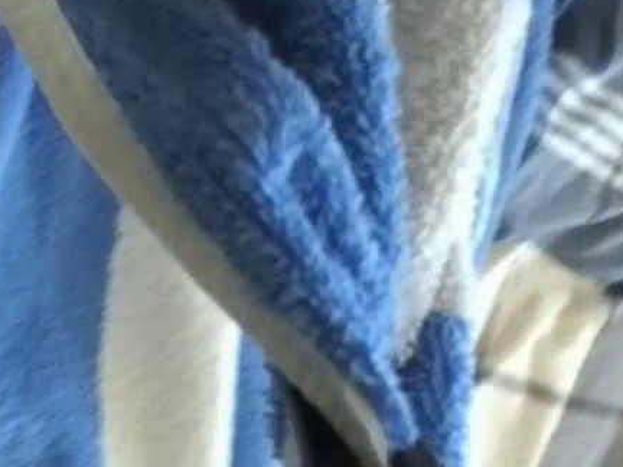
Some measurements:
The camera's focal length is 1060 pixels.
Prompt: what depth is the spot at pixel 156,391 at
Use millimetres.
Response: roughly 371 mm

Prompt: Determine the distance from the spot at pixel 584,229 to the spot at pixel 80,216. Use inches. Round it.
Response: roughly 12 in

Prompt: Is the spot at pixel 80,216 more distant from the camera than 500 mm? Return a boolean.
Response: false

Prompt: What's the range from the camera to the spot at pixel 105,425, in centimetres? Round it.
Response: roughly 36 cm

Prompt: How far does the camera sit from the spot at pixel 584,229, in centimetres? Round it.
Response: roughly 55 cm

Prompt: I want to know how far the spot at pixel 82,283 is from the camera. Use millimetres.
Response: roughly 340 mm

